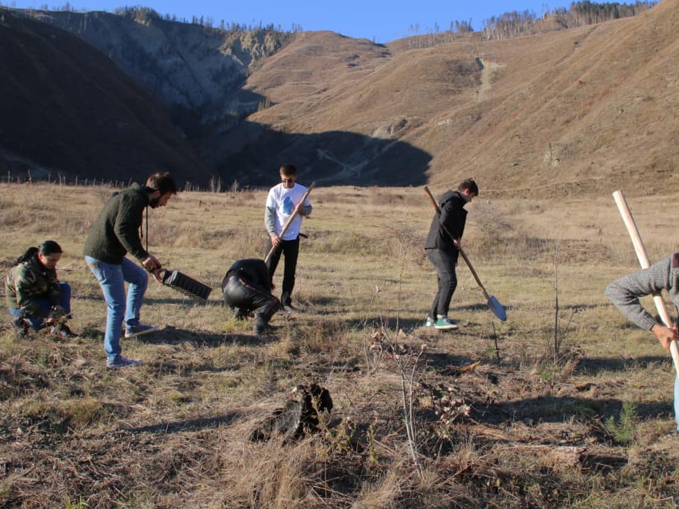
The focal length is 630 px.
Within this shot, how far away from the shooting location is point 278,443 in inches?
150

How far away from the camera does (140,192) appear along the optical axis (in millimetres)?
5423

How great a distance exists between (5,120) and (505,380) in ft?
212

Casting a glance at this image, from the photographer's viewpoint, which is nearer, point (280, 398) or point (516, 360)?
point (280, 398)

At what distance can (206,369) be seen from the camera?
5.50 m

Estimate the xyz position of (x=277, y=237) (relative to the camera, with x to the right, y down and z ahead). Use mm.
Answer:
(-739, -210, 7651)

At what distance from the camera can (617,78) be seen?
56.6 m

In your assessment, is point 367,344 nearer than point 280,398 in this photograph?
No

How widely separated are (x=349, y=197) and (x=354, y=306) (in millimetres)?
32145

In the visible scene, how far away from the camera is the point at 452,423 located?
14.3 ft

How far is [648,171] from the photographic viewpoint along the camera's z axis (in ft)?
137

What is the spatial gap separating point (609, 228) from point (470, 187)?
1604 cm

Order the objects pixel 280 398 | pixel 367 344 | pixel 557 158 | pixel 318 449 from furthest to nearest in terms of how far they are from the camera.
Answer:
pixel 557 158 > pixel 367 344 > pixel 280 398 > pixel 318 449

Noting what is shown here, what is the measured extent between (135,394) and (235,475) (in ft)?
5.31

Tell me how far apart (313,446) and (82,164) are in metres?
62.0

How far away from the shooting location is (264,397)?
4.90 m

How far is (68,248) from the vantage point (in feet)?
41.5

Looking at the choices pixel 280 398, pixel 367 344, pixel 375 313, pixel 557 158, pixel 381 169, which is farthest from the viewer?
pixel 381 169

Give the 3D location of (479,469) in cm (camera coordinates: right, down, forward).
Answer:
(85, 130, 381)

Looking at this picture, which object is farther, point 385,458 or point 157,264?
point 157,264

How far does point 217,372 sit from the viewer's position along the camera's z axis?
543cm

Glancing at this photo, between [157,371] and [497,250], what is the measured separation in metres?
11.3

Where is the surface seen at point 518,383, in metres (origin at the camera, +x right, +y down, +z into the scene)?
(1.54, 1.11, 5.37)
